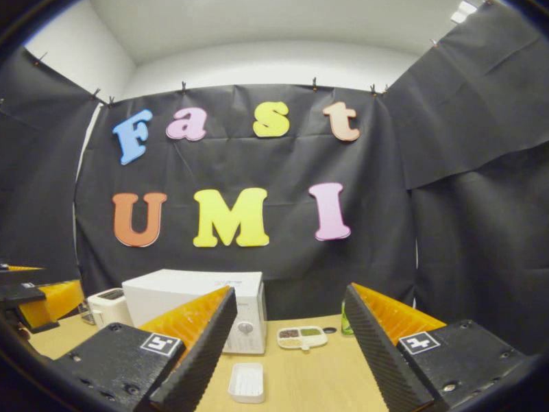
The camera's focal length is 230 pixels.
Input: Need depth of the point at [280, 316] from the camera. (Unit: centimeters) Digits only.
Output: 88.7
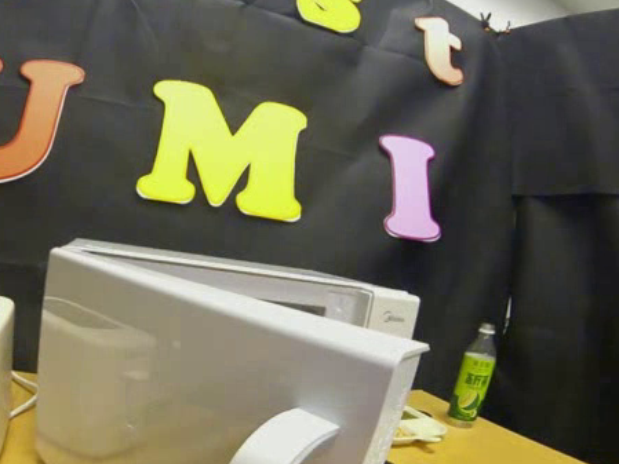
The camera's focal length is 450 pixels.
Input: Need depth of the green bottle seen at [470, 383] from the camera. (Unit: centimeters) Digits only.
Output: 67.8
